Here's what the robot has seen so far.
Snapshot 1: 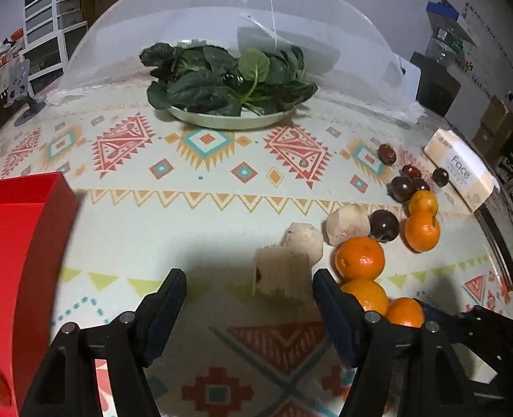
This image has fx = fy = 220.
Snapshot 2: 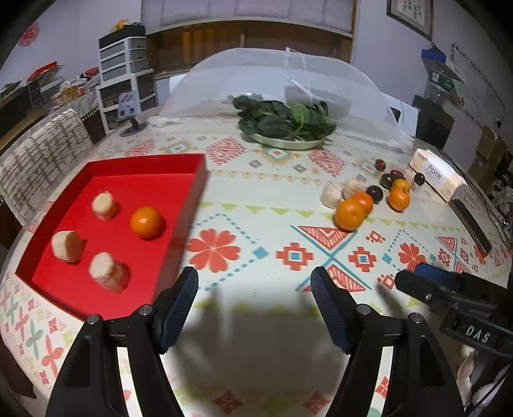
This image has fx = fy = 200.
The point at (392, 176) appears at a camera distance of 10.8 in.
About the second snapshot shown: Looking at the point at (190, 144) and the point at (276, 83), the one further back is the point at (276, 83).
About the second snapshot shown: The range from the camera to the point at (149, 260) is 6.8 in.
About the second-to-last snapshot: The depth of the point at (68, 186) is 4.8 in.
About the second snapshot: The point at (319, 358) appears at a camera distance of 4.8 in.
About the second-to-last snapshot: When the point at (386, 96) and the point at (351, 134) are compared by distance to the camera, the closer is the point at (351, 134).
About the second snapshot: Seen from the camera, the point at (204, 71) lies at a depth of 16.0 in.
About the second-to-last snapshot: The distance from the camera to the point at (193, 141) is 7.9 in.
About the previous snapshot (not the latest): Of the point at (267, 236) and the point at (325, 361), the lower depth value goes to the point at (325, 361).
